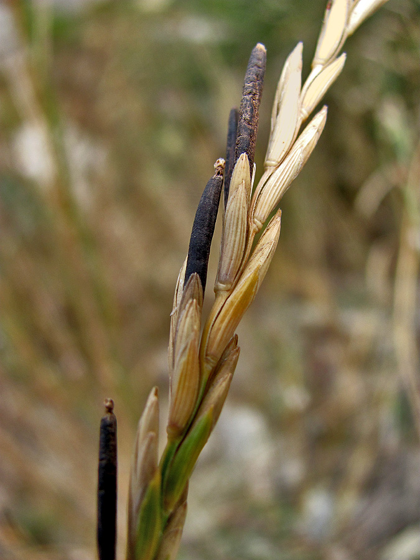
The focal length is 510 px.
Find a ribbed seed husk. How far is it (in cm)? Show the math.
Position in the image: (241, 294)
Edge pixels: (205, 368), (280, 213)
Size in the image = sqrt((280 - 205)^2 + (368 - 213)^2) = 172 px
Actual size: about 1.3 cm
Depth = focal length * actual size / size in the image = 510 * 1.3 / 172 = 3.9 cm
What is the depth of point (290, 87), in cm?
4.5
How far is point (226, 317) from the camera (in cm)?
3.7
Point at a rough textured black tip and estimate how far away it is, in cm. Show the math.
Position in the image: (250, 104)
Edge pixels: (251, 178), (259, 43)
Size in the image = sqrt((259 - 251)^2 + (178 - 43)^2) = 135 px
Actual size: about 1.0 cm
Depth = focal length * actual size / size in the image = 510 * 1.0 / 135 = 3.8 cm
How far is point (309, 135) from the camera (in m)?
0.043
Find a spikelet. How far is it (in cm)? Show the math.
Position in the image: (185, 359)
Edge pixels: (178, 435), (195, 273)
Size in the image = sqrt((195 - 178)^2 + (435 - 273)^2) = 163 px
Actual size: about 1.2 cm
Depth = focal length * actual size / size in the image = 510 * 1.2 / 163 = 3.8 cm
